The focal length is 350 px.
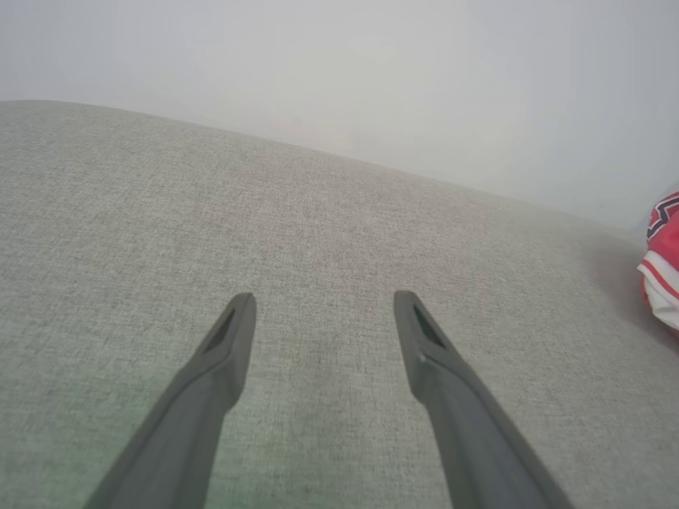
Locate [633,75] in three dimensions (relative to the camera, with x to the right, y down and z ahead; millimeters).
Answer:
(428, -260, 495)

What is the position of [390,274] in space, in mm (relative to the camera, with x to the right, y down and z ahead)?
(30, 12, 210)

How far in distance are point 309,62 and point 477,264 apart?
1.170 feet

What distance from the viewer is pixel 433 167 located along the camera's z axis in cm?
55.8

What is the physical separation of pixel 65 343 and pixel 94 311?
0.02 meters

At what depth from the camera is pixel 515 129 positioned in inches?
20.89

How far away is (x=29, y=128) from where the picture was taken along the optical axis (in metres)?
0.26

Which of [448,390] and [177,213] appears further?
[177,213]

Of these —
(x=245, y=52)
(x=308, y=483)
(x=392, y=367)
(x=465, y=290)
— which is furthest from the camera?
(x=245, y=52)

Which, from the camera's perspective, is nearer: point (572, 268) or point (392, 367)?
point (392, 367)

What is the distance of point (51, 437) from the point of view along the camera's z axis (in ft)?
0.37

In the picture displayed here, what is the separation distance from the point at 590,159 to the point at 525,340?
1.732ft

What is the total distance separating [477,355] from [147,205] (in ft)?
0.68

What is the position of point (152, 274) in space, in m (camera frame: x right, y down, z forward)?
(-0.093, 0.010, 0.170)

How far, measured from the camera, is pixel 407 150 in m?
0.54

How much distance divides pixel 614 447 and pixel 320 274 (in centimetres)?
16.4

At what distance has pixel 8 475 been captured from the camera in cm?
10.4

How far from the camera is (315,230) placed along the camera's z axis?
22.7 centimetres

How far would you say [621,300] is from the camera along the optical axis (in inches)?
10.07

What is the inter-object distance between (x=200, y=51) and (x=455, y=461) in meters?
0.51

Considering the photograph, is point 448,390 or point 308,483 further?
point 308,483

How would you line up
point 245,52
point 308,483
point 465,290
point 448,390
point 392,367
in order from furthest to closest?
point 245,52 > point 465,290 > point 392,367 > point 308,483 > point 448,390

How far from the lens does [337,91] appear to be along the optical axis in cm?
47.3
